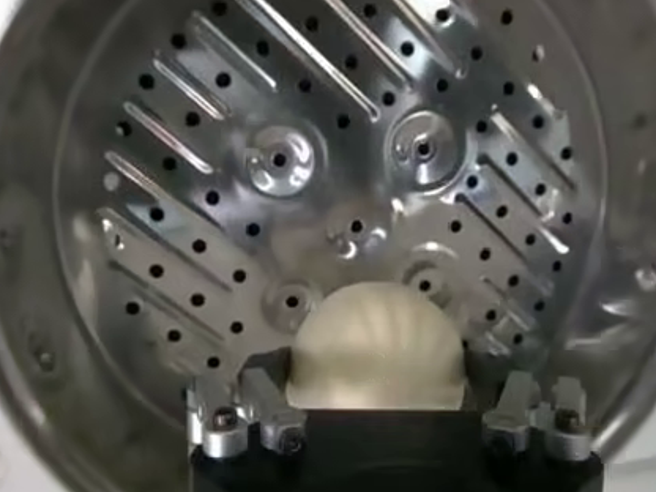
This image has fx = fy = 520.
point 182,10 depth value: 22.0 cm
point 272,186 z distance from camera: 24.7 cm
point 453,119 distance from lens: 25.2 cm
